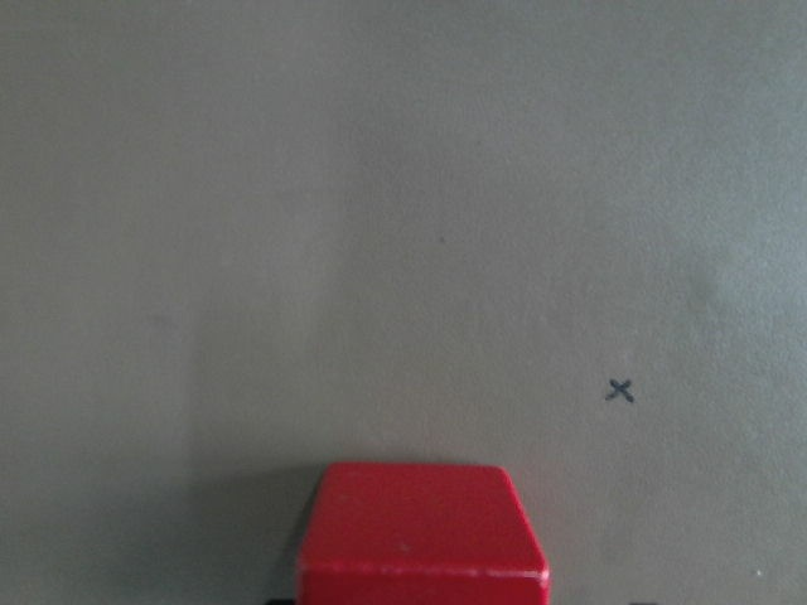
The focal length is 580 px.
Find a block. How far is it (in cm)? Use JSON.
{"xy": [401, 535], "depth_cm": 12.2}
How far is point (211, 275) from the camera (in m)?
0.158
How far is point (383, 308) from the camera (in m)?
0.160
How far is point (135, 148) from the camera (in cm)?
15.3
